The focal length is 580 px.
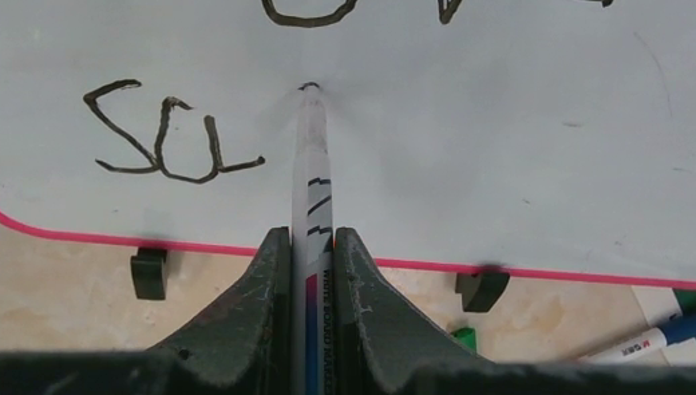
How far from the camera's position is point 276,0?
14.8 centimetres

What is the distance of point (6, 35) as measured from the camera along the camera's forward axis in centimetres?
15.7

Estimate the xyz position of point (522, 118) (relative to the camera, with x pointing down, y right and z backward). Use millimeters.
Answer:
(-26, 56, -186)

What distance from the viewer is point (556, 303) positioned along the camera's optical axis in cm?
30.7

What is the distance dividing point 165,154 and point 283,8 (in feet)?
0.257

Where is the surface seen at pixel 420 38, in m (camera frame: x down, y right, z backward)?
(-0.044, 0.020, -0.158)

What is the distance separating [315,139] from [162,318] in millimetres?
168

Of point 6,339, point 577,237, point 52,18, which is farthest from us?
point 6,339

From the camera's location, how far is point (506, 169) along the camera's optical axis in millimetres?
208

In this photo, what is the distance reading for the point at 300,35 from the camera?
0.516 ft

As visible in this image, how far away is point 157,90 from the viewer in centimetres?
17.5

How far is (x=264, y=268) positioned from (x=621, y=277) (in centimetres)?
22.7

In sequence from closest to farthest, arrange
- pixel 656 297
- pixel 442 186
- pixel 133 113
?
1. pixel 133 113
2. pixel 442 186
3. pixel 656 297

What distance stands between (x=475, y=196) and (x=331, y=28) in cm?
9.7

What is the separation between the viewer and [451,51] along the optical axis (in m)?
0.162

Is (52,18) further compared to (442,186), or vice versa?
(442,186)

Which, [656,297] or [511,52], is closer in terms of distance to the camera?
[511,52]

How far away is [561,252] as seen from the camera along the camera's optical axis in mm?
259

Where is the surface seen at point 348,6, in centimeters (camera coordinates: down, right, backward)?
(-5.0, 0.0, -14.9)

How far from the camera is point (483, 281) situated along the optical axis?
0.866 ft

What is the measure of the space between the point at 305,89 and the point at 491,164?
0.074 m

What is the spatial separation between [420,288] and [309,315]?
19.9cm
